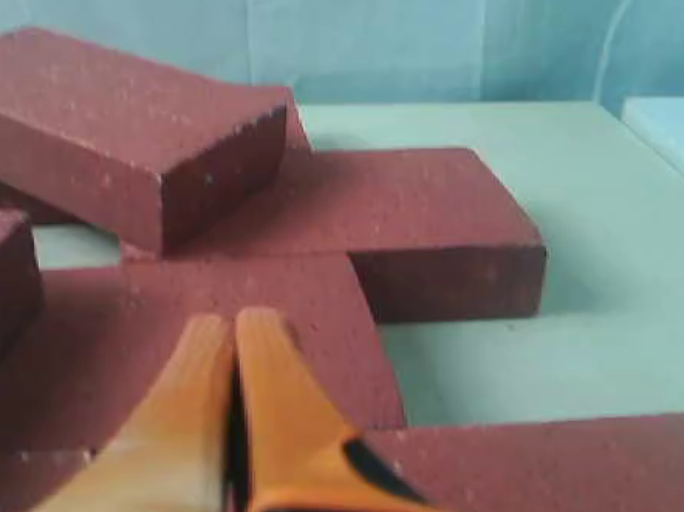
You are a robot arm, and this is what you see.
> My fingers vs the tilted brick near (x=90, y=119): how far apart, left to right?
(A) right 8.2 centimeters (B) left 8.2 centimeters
(B) left 8.2 centimeters
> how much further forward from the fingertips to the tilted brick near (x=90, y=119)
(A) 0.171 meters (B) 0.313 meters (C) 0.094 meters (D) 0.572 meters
(B) 0.313 meters
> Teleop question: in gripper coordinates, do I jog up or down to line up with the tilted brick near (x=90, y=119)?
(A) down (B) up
(A) down
